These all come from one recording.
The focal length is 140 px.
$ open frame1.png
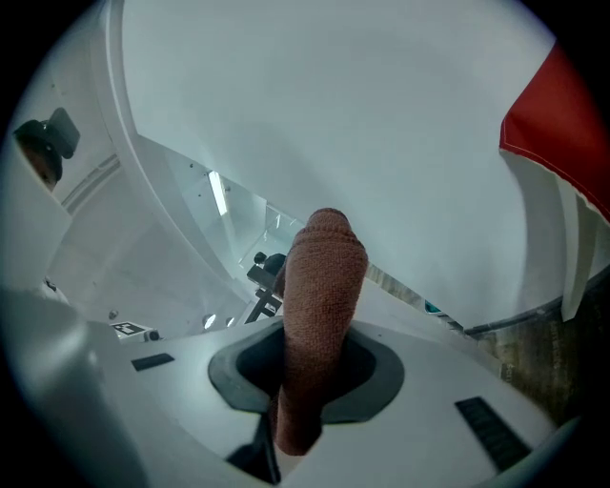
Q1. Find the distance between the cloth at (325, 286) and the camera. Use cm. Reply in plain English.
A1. Estimated at 6.8 cm.

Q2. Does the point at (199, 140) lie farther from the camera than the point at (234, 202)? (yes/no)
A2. No.

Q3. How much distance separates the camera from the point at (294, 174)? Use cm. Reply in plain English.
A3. I'd say 28.1 cm.

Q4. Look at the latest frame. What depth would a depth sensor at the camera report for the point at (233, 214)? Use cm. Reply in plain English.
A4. Looks like 365.3 cm.

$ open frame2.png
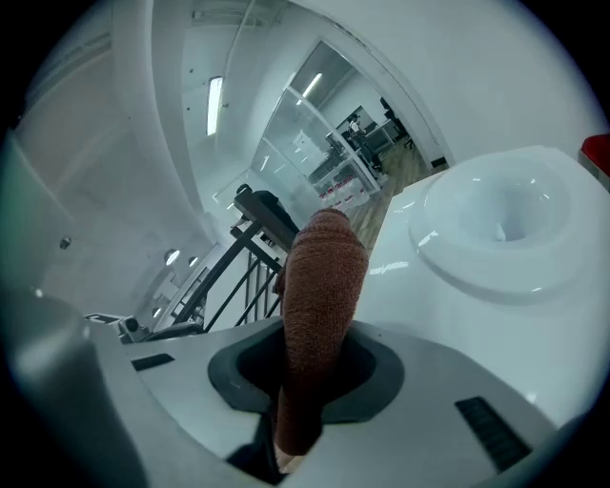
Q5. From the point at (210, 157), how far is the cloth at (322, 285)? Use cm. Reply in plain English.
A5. Approximately 416.3 cm.

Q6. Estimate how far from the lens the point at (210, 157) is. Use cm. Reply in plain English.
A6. It's 275.7 cm away.

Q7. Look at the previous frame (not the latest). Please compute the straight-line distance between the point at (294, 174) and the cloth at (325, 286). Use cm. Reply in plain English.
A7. ~27.2 cm

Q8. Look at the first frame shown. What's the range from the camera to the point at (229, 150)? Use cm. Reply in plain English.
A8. 29.5 cm from the camera.

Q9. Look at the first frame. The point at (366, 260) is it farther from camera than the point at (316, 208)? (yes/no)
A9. No.

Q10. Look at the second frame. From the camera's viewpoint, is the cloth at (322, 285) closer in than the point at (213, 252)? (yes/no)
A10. Yes.

